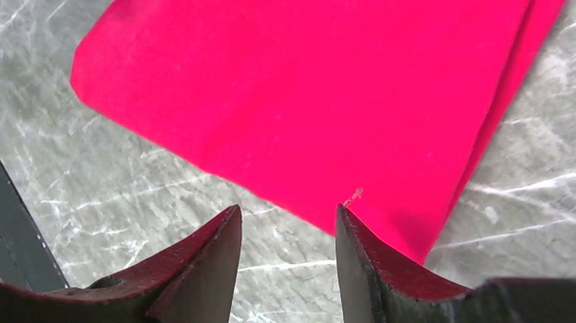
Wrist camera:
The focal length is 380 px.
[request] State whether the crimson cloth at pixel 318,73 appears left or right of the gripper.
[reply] right
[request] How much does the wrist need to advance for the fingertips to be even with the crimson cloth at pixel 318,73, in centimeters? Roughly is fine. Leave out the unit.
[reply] 9
